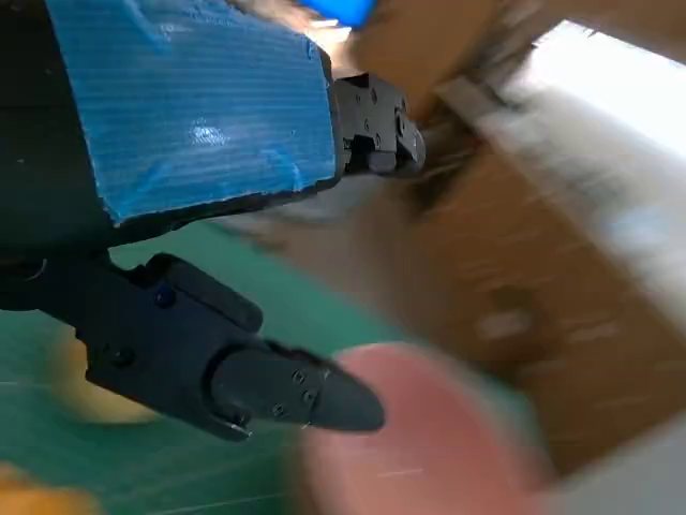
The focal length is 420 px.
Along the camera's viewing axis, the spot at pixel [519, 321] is 1.828 m out.
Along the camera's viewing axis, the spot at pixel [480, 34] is 3.039 m out.
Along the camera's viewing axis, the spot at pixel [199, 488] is 0.269 m out.
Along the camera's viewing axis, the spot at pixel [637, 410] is 1.515 m out.
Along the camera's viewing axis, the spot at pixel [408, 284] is 2.206 m out.
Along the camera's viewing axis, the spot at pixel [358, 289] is 1.894 m out.
